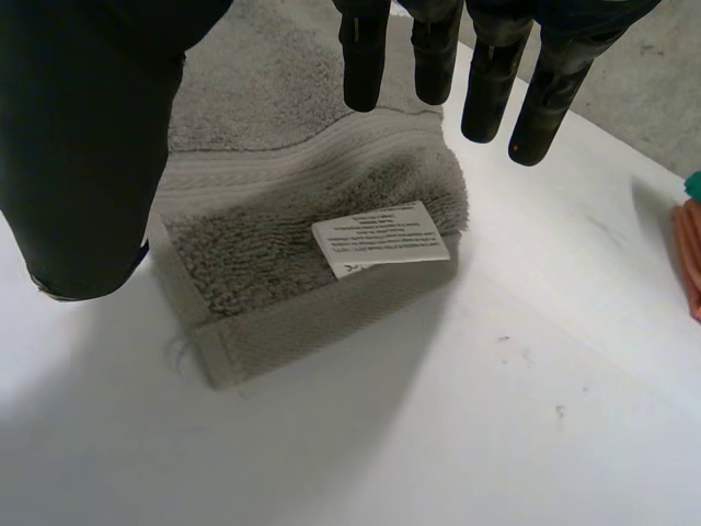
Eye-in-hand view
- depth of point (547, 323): 20.6 cm
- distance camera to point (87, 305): 12.2 cm
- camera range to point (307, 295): 15.5 cm
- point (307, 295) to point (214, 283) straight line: 3.2 cm
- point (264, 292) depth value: 14.9 cm
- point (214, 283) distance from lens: 14.4 cm
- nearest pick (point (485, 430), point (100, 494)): point (100, 494)
